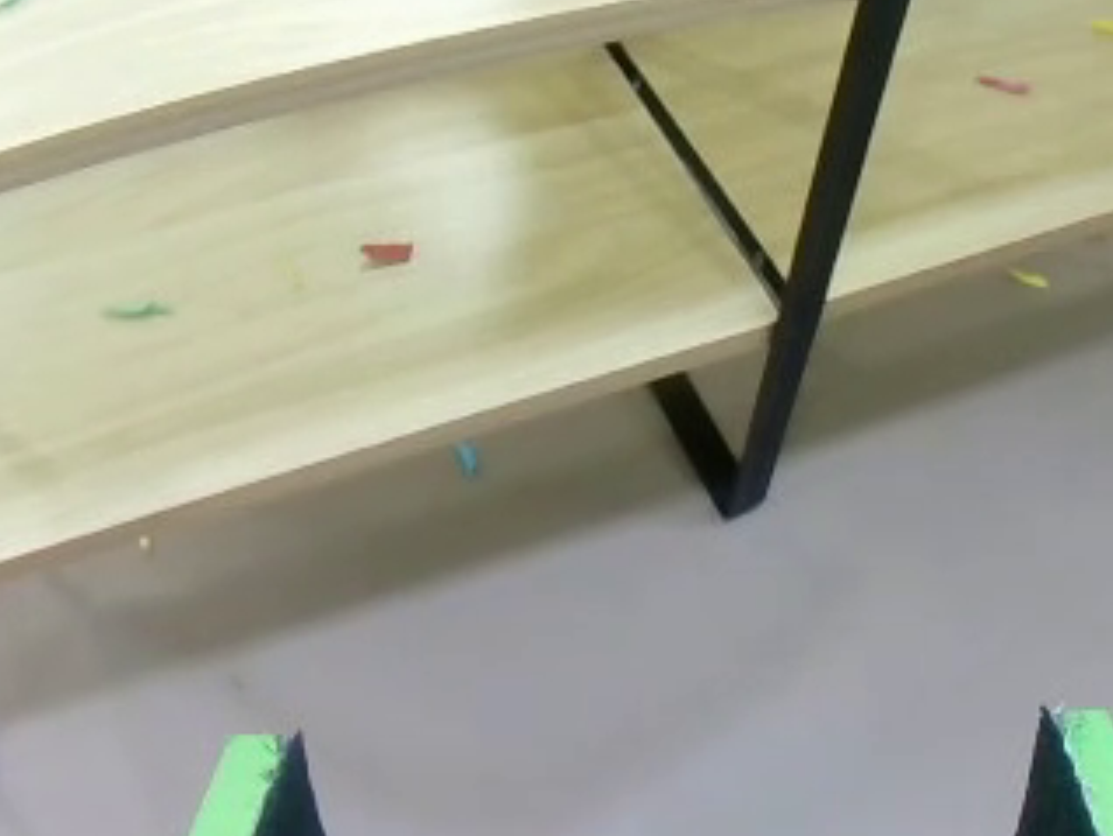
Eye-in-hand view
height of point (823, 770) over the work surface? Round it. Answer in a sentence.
It's 0 cm up.
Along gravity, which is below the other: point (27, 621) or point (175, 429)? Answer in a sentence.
Point (27, 621) is lower.
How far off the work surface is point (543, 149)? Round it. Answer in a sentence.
It's 16 cm up.
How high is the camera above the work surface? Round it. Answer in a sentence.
It's 56 cm up.
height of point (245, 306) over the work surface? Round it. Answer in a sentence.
It's 16 cm up.
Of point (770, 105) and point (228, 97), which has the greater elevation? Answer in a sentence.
Point (228, 97) is higher.
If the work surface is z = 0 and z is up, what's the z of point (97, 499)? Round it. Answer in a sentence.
It's 16 cm up.
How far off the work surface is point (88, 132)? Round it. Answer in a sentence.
Its height is 34 cm.
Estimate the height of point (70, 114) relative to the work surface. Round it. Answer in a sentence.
It's 34 cm up.
